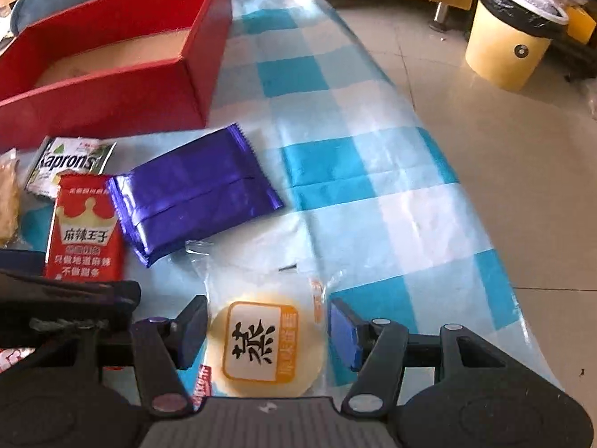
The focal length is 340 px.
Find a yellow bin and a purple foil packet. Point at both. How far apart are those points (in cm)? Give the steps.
Yellow bin: pixel (510, 45), depth ≈ 55.3 cm
Purple foil packet: pixel (192, 192), depth ≈ 21.1 cm
Difference across the image ≈ 75.4 cm
Depth difference = 55.3 - 21.1 = 34.2 cm
Straight-line distance = √(difference across the image² + depth difference²) = √(75.4² + 34.2²) = 82.8 cm
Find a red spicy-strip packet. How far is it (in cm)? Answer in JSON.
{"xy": [84, 233], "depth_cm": 19.7}
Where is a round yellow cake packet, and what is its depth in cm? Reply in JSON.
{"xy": [264, 345], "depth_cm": 12.2}
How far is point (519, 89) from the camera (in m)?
0.669
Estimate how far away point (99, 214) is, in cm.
20.6
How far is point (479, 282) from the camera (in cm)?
18.6
